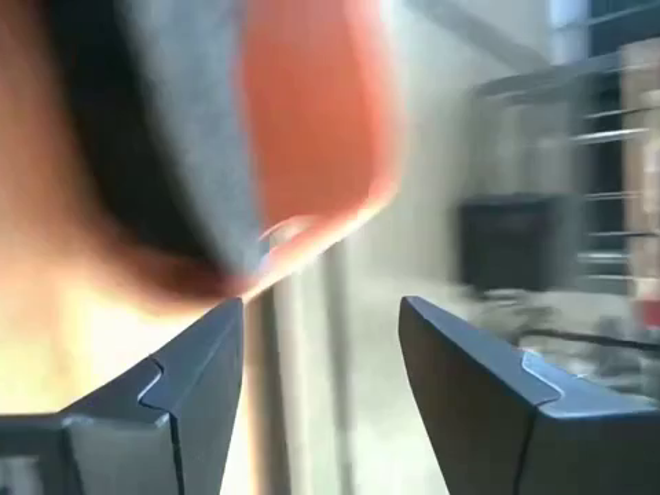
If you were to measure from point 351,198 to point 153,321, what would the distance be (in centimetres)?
15.8

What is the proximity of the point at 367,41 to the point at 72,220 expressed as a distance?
197 mm

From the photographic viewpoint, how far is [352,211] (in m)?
0.255

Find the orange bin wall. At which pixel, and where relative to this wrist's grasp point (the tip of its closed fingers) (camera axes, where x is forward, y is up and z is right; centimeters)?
(312, 125), offset (15.2, 9.0, -1.1)

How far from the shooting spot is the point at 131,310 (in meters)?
0.280

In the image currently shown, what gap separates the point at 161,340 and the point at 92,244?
0.082 metres

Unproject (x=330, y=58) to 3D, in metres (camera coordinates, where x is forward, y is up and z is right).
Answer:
(0.248, 0.105, 0.000)

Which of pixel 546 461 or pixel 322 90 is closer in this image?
pixel 546 461

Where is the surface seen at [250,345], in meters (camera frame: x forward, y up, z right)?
(0.356, -0.079, -0.064)

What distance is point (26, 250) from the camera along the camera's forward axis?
0.230 meters

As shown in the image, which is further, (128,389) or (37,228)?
(37,228)

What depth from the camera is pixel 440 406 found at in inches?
3.51

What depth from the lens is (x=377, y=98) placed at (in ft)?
0.821

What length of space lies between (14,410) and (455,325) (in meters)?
0.254

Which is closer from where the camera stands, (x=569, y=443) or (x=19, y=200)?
(x=569, y=443)

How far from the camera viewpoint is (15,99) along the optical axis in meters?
0.226

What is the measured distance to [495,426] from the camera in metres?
0.071

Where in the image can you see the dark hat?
[106,125]

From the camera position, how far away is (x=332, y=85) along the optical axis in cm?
25.3
